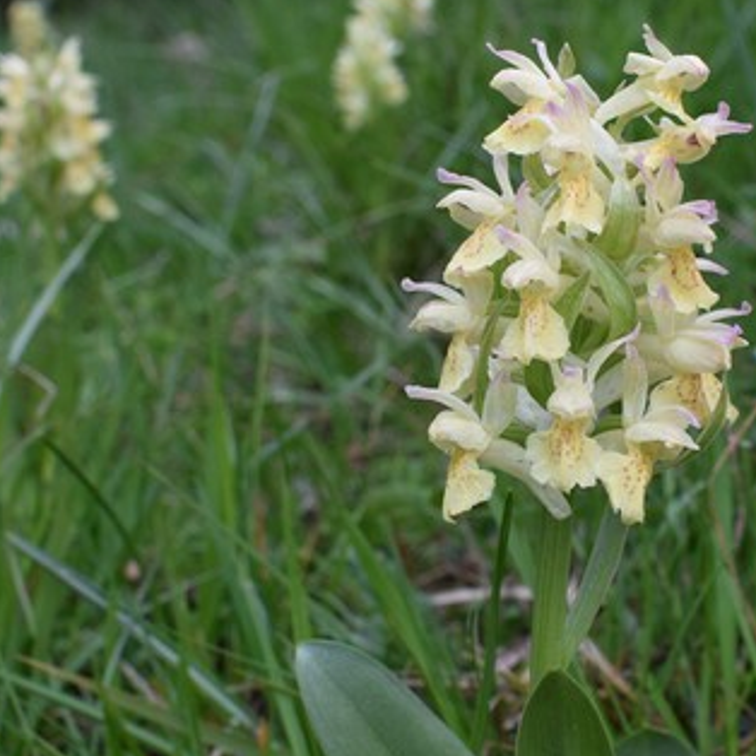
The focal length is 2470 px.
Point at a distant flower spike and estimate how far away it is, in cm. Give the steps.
Location: (49, 121)
Edge pixels: (20, 1), (71, 213)
Size in pixels = √((71 - 20)² + (213 - 1)²) = 218 px
Real size ≈ 6.8 cm
Depth = focal length · real size / size in pixels = 2470 · 6.8 / 218 = 77.0 cm
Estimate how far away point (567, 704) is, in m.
0.399
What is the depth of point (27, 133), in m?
0.768
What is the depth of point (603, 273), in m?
0.405
